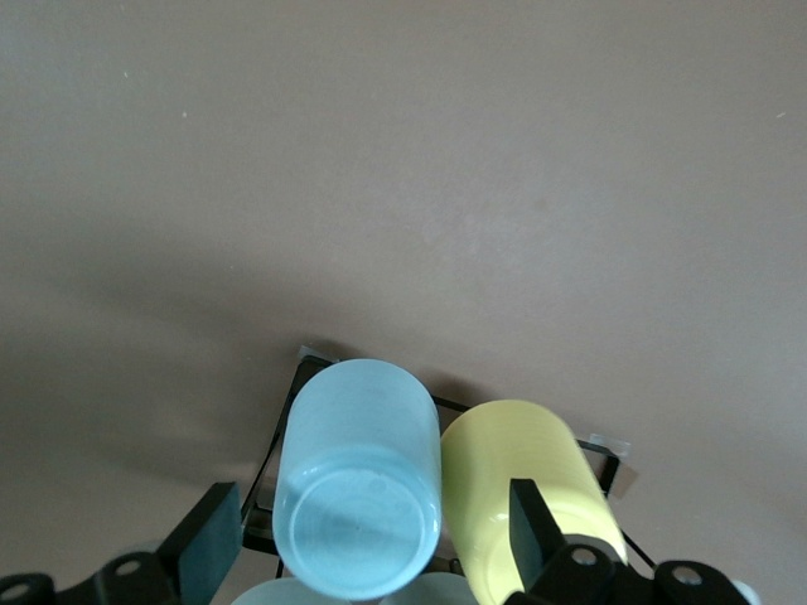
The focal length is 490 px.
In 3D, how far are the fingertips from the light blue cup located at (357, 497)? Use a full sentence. Measured at the fingertips, my distance to the light blue cup located at (357, 497) is 0.7 centimetres.
